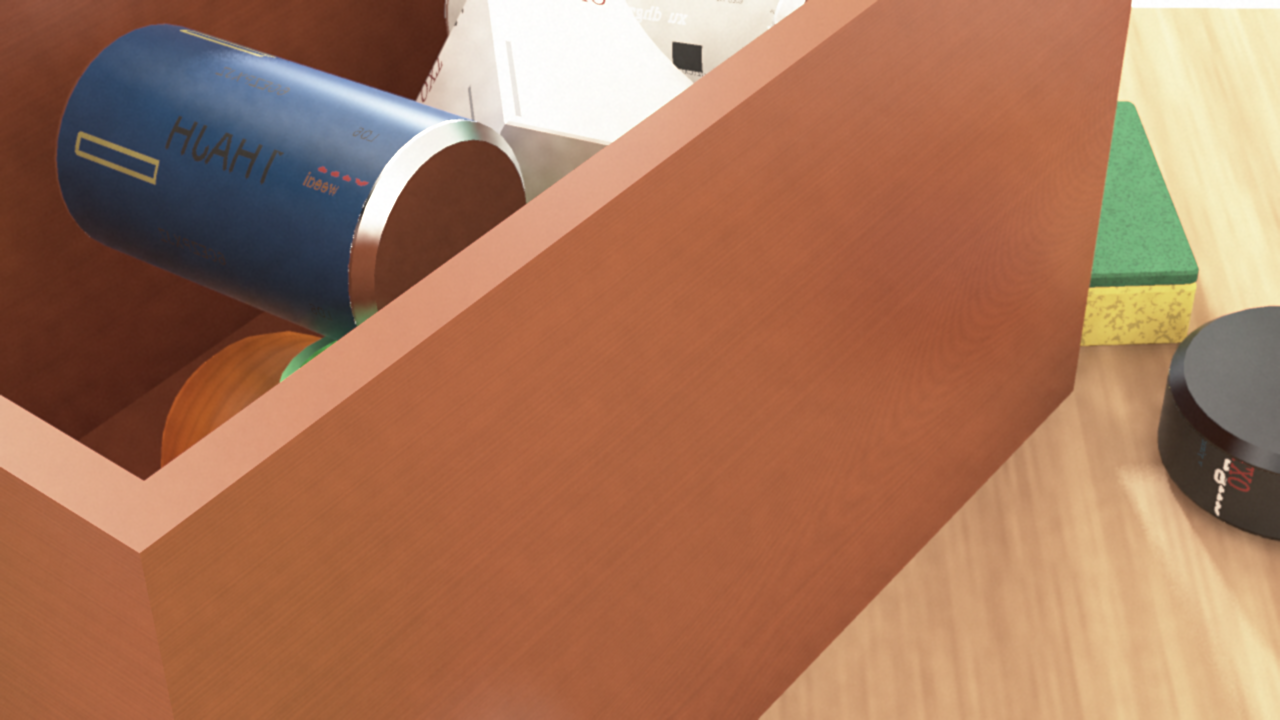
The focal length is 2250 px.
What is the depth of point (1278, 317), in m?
0.736
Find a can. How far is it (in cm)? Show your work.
Pixel: (273, 176)
Opposite edges: (247, 303), (321, 71)
Span in the image = √((321 − 247)² + (303 − 71)²) = 244 px
Real span ≈ 6.4 cm
Depth = focal length × real span / span in the image = 2250 × 6.4 / 244 = 59.0 cm
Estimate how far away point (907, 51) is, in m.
0.558
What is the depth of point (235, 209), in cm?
57.7
